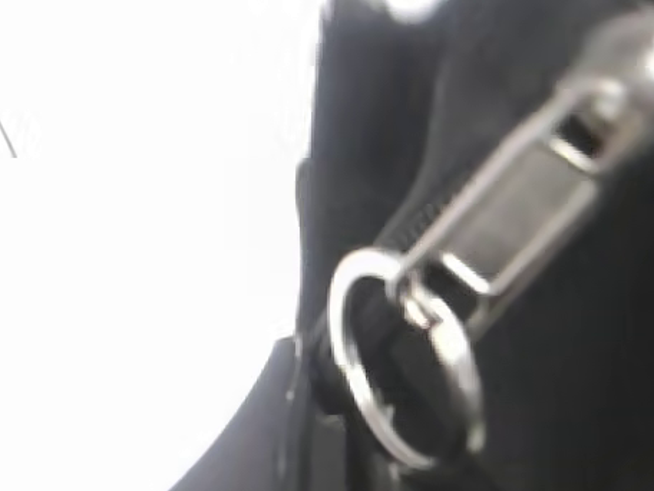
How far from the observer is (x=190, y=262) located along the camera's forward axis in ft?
1.102

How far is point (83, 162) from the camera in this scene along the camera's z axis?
39.4cm

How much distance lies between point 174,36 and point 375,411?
1.137ft

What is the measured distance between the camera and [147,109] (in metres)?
0.417

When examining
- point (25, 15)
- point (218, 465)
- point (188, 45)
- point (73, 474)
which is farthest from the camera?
point (188, 45)

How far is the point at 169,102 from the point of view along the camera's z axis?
42.2cm

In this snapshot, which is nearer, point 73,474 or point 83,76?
point 73,474

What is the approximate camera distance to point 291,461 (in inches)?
3.25

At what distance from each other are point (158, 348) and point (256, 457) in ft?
0.754

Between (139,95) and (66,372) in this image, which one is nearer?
(66,372)

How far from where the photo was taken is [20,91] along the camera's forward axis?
375mm

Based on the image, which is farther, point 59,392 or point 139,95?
point 139,95

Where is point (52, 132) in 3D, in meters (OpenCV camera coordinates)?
(-0.156, -0.064, 0.398)

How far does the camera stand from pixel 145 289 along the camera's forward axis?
0.326m

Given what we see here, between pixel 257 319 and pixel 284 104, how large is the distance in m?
0.162

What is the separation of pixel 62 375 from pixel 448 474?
0.823ft

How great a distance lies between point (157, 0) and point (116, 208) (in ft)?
0.382

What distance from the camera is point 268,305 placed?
1.031 ft

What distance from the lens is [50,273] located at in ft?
1.104

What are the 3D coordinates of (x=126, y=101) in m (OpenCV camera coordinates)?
(-0.117, -0.084, 0.407)

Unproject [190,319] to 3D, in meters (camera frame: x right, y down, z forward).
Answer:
(-0.060, 0.032, 0.312)

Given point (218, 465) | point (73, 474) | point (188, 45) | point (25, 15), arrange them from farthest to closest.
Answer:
point (188, 45) > point (25, 15) > point (73, 474) > point (218, 465)
